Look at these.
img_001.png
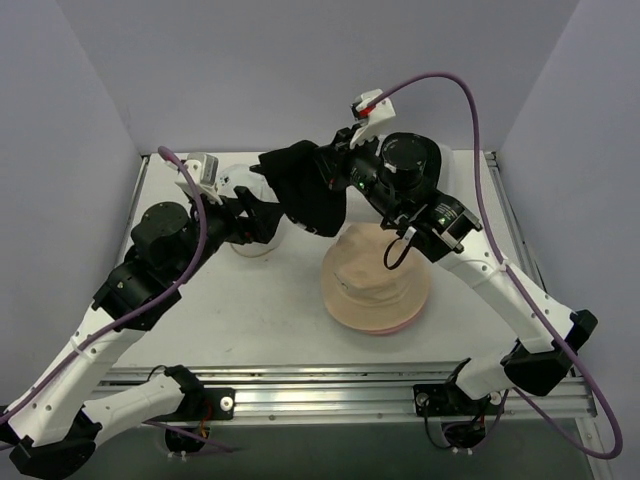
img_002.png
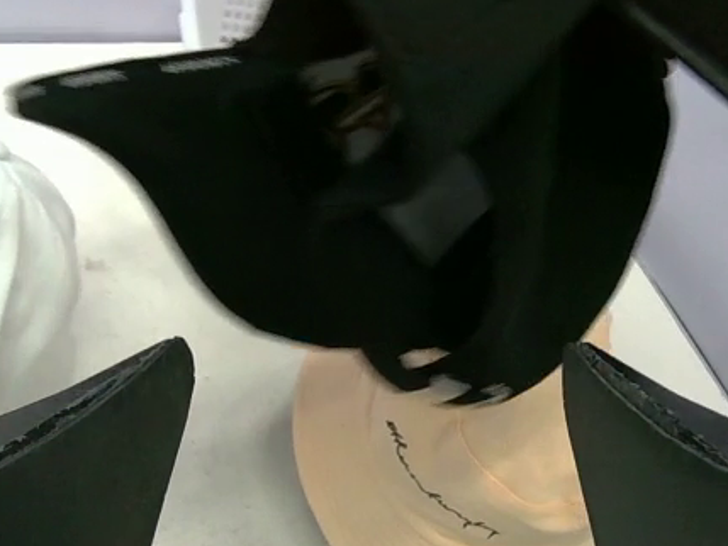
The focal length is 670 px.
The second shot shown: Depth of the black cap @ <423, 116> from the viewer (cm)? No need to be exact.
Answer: 13 cm.
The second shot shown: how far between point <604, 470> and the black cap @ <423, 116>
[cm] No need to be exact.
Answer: 8 cm.
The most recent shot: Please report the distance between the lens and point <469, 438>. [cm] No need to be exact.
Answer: 36 cm.
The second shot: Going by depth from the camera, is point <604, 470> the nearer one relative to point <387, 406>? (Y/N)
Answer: Y.
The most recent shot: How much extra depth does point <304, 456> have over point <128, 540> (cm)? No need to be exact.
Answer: 35 cm.
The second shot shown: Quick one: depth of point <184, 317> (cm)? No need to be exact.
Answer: 58 cm.
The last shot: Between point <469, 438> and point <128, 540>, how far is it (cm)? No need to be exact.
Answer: 27 cm.
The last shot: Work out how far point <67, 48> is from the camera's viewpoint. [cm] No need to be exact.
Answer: 68 cm.
